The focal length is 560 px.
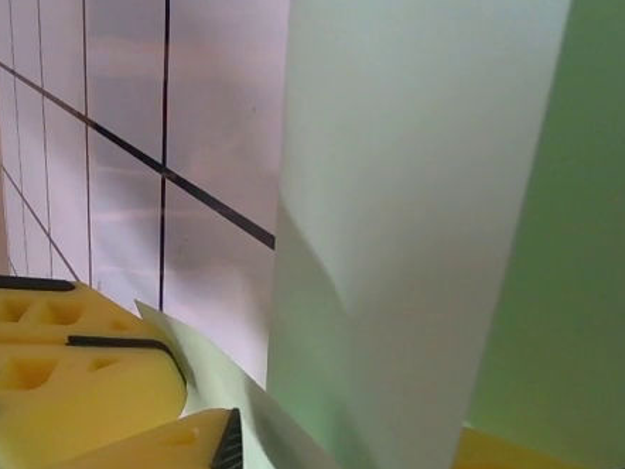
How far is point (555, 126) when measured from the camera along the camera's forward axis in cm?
8.1

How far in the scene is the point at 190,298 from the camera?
0.20 meters

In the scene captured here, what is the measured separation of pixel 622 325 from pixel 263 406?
0.192 ft

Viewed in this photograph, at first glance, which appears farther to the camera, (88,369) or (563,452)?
(88,369)

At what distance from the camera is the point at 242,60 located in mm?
147

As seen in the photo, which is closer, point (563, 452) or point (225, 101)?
point (563, 452)

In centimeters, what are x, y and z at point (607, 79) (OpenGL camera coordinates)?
(3.9, 2.0, -7.4)

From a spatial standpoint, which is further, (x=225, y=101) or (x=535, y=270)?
(x=225, y=101)

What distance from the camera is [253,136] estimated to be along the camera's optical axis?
0.15 m

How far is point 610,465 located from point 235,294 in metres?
0.11

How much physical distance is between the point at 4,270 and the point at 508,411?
2.029 ft

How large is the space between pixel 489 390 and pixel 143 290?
0.17 metres

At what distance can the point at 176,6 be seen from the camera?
0.576ft

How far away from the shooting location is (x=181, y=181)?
7.41 inches

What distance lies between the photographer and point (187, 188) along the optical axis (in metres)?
0.19

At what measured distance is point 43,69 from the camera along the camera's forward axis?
1.108 feet

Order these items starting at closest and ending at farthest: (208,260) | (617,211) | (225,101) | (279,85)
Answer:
(617,211) → (279,85) → (225,101) → (208,260)

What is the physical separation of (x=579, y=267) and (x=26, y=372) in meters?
0.10

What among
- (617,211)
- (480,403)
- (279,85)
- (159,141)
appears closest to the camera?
(617,211)

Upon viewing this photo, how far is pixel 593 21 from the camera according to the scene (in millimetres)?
75

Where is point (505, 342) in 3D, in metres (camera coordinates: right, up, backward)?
(0.032, -0.018, -0.093)

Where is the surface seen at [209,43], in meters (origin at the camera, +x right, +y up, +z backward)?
(-0.030, 0.056, -0.160)
